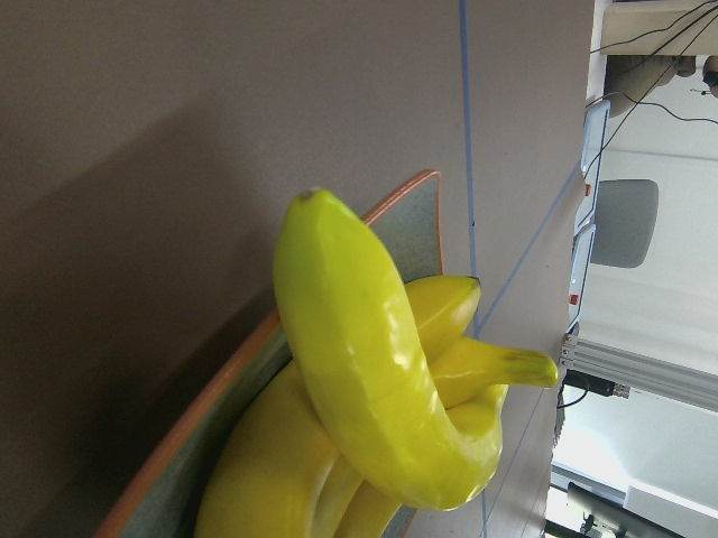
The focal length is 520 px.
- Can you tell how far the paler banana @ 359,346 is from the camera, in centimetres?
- About 15.2 centimetres.
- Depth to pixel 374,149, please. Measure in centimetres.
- About 30.3 centimetres.
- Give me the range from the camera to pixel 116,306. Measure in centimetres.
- About 18.4 centimetres.
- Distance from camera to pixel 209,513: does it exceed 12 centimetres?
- Yes.
